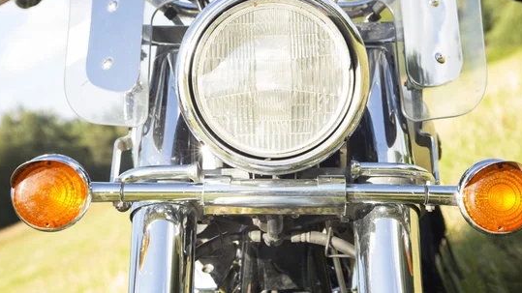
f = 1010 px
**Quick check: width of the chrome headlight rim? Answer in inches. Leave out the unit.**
7.6

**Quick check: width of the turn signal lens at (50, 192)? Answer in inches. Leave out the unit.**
3.1

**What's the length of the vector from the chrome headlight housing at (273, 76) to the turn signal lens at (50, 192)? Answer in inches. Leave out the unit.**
10.0

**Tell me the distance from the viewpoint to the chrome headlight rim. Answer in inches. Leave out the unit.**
39.8

